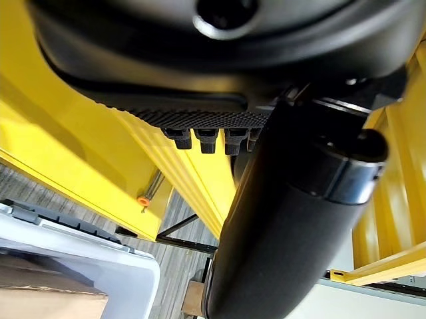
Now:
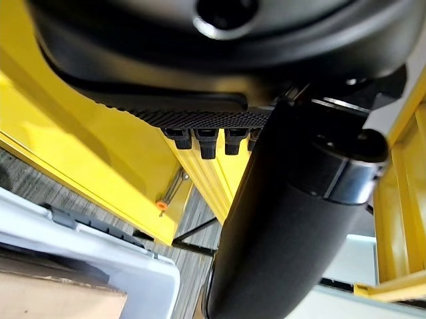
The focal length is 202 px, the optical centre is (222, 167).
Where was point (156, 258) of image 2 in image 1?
[132, 252]
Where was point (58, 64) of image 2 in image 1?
on the gripper
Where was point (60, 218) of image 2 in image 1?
[21, 214]
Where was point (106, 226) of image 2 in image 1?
[77, 222]
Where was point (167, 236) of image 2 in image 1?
[150, 231]
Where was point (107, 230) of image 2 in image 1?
[78, 226]
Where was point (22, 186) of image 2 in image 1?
out of view
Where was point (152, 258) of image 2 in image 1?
[127, 252]
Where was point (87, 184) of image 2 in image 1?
[61, 180]
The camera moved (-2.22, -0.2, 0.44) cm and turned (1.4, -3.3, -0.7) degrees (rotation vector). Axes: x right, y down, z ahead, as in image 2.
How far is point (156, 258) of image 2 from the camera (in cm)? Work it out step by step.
In image 1: (132, 252)
Lens distortion: small
Without the rotation = (132, 252) rotated by (-1.4, 3.3, 0.7) degrees = (144, 255)
Shift in x = 144 − 156 = -12 px
Pixels from centre = 144 − 222 = -78 px
Depth = (focal length × move right − pixels from centre × move ahead) ÷ shift = (202 × (-2.22) − (-78) × 0.44) ÷ (-12) = (-448.44 − (-34.32)) ÷ (-12) = -414.12 ÷ (-12) = 34.5 cm
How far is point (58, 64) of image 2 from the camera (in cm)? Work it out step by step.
In image 1: it moves with the camera, so can't triangulate
Estimated depth ≈ 5.4 cm
